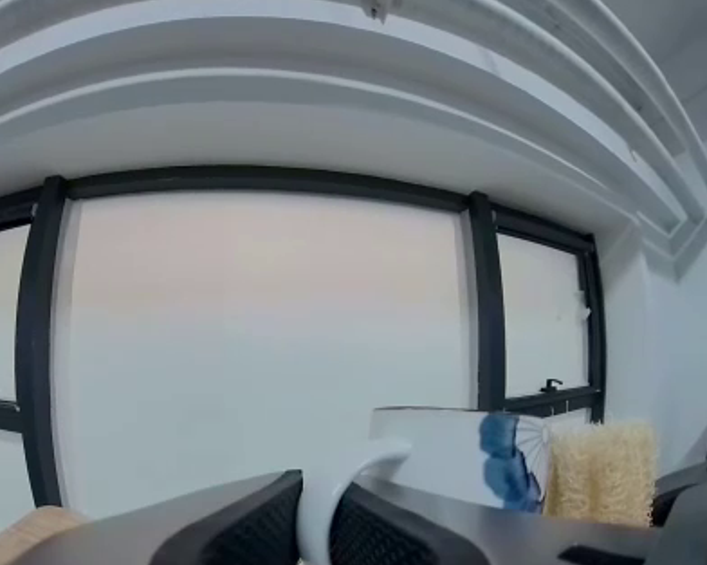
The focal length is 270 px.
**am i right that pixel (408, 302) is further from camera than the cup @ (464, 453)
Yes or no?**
yes

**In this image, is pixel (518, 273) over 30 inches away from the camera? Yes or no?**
yes

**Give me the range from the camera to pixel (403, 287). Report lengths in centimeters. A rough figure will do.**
104 centimeters

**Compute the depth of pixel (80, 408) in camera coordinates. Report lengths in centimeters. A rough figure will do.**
58 centimeters

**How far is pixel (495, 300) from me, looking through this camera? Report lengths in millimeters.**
1048 millimeters

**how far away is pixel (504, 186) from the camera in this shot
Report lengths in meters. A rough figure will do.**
1.10 meters

